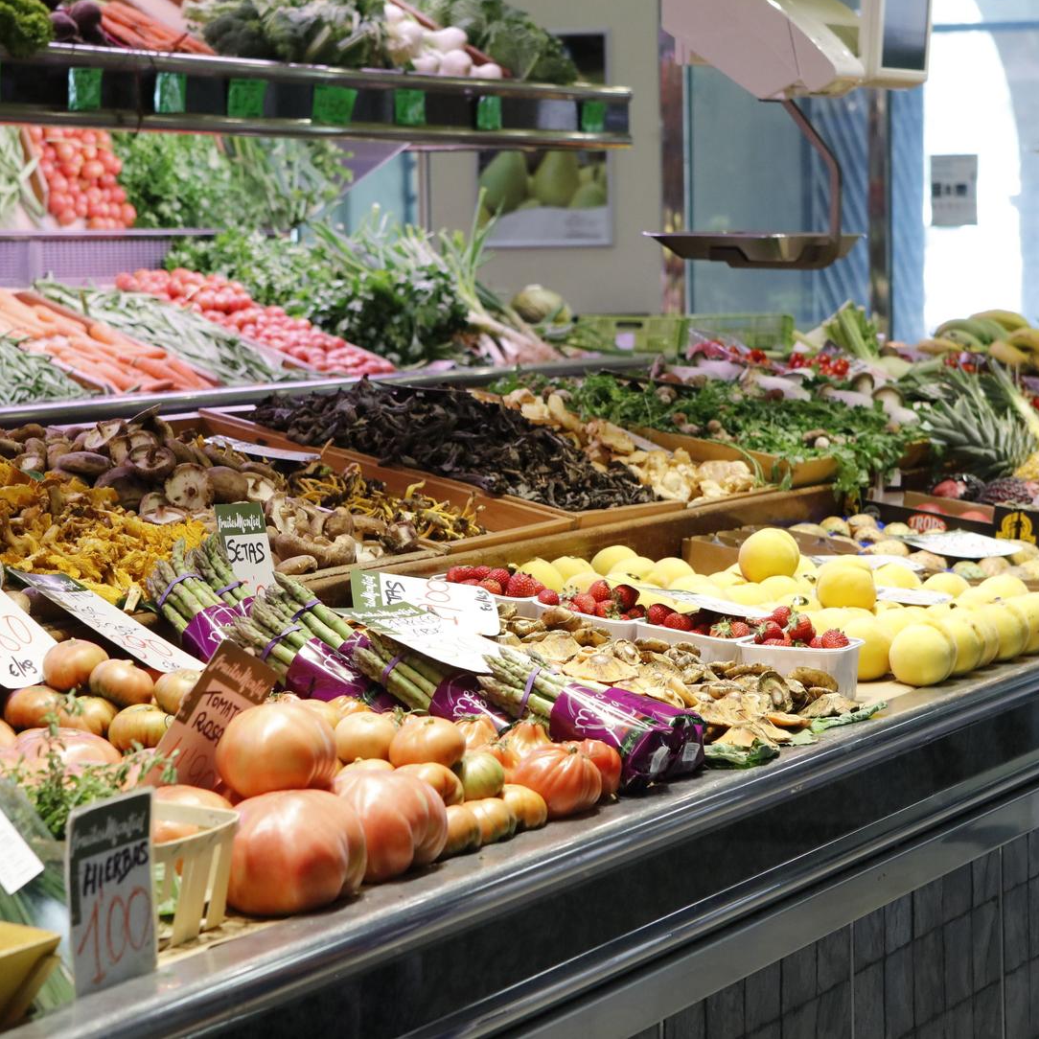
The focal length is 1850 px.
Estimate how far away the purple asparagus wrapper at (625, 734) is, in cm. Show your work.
Opposite edges: (549, 713), (668, 768)
Real size ≈ 19.8 cm
Apparent size = √((668 − 549)² + (768 − 713)²) = 131 px
Distance from the camera = focal length × real size / apparent size = 1850 × 19.8 / 131 = 279.6 cm
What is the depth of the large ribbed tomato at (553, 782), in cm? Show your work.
Opposite edges: (528, 750), (591, 808)
Real size ≈ 12.3 cm
Apparent size = √((591 − 528)² + (808 − 750)²) = 86 px
Distance from the camera = focal length × real size / apparent size = 1850 × 12.3 / 86 = 264.6 cm
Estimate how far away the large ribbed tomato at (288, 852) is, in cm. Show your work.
Opposite edges: (232, 852), (366, 852)
Real size ≈ 16.3 cm
Apparent size = 366 − 232 = 134 px
Distance from the camera = focal length × real size / apparent size = 1850 × 16.3 / 134 = 225.0 cm
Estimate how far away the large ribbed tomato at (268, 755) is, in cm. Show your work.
Opposite edges: (215, 751), (336, 752)
Real size ≈ 15.7 cm
Apparent size = √((336 − 215)² + (752 − 751)²) = 121 px
Distance from the camera = focal length × real size / apparent size = 1850 × 15.7 / 121 = 240.0 cm
